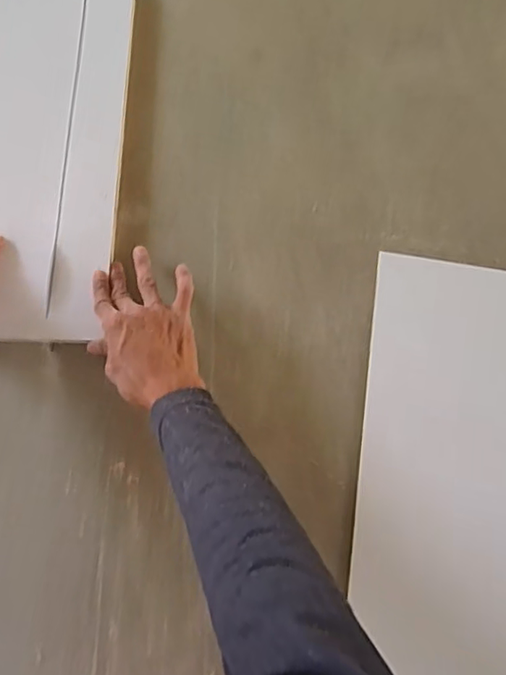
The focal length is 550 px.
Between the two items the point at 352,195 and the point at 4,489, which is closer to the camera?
the point at 4,489

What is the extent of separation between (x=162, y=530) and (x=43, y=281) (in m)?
0.281

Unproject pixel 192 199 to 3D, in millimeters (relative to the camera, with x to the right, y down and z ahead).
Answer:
(-71, -161, 626)

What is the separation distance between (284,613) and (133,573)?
0.257 m

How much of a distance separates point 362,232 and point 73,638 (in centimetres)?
49.7

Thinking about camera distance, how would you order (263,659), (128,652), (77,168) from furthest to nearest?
(77,168) → (128,652) → (263,659)

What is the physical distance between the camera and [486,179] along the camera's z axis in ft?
2.126

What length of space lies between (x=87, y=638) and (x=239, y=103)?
0.585m

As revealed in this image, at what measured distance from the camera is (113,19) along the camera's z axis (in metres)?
0.651

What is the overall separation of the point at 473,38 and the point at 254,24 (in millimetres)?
275

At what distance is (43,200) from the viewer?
593mm

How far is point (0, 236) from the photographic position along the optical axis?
1.898ft

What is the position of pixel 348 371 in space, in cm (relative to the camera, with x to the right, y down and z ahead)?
(9.7, 3.2, 59.9)

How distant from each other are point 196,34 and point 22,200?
1.009ft

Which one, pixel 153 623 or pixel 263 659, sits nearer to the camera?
pixel 263 659

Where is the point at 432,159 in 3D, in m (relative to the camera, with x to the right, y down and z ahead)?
(0.208, -0.209, 0.648)

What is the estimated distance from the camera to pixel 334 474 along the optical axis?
0.579 metres

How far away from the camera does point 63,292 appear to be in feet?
1.892

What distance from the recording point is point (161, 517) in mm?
562

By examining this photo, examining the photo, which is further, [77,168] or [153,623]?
[77,168]

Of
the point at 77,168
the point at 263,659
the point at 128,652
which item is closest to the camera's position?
the point at 263,659

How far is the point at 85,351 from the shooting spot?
57.5 cm

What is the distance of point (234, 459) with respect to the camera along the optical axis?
43.1 centimetres
